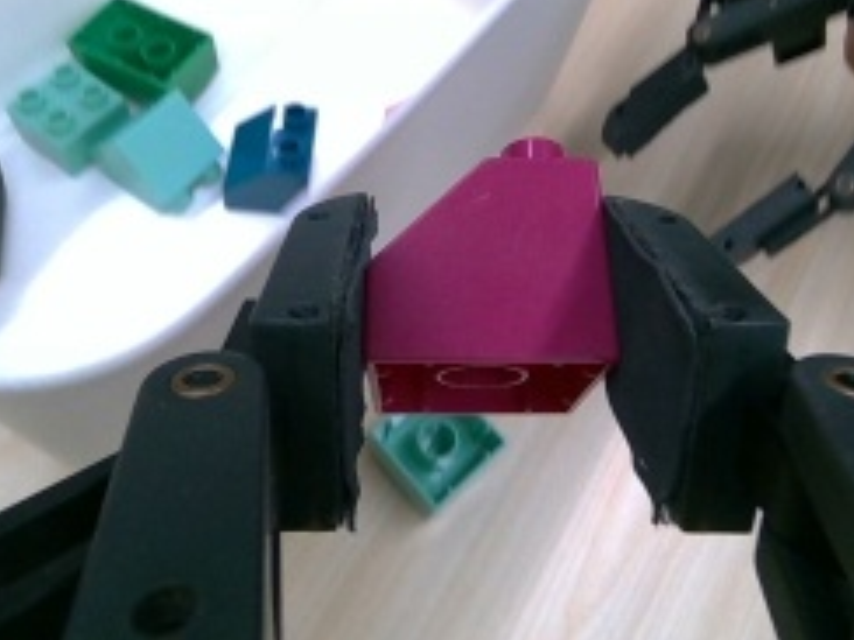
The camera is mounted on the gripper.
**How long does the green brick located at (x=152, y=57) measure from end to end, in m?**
0.053 m

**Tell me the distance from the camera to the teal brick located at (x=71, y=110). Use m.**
0.280 m

